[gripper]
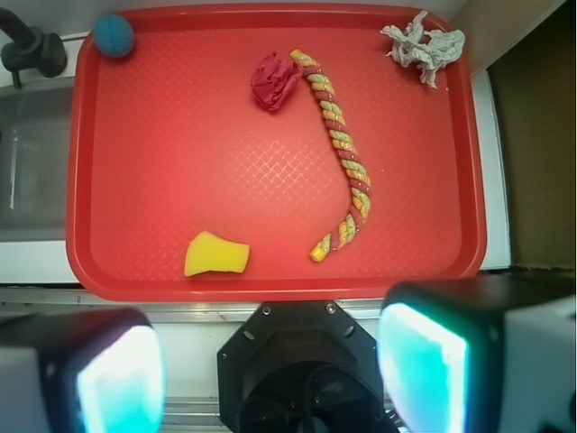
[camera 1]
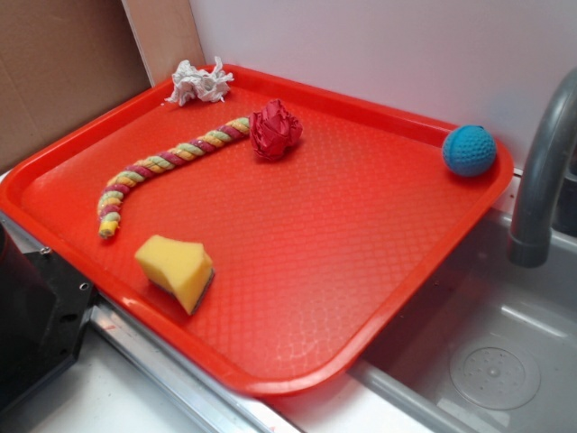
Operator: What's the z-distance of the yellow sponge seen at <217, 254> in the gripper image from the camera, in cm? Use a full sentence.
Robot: The scene depth at the yellow sponge seen at <217, 254> in the gripper image is 28.3 centimetres.
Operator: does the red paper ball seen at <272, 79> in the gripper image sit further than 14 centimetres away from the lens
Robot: yep
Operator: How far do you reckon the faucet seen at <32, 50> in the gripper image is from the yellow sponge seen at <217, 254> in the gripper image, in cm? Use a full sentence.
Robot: From the faucet seen at <32, 50> in the gripper image to the yellow sponge seen at <217, 254> in the gripper image it is 28.8 centimetres.
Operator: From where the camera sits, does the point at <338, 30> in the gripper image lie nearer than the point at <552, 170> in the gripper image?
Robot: nope
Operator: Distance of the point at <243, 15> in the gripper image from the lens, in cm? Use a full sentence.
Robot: From where the picture was taken, the point at <243, 15> in the gripper image is about 30.9 centimetres away.
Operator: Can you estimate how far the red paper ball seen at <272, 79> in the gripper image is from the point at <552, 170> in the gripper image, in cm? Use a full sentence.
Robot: Going straight from the point at <552, 170> in the gripper image to the red paper ball seen at <272, 79> in the gripper image covers 28.6 centimetres.
